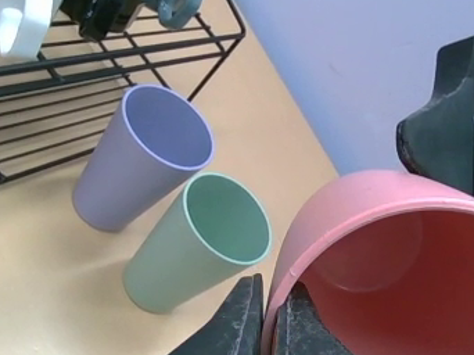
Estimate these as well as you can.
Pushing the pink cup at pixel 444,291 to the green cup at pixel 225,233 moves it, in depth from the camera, farther
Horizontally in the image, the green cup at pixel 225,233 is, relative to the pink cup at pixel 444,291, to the left.
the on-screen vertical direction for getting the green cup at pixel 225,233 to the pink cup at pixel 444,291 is down
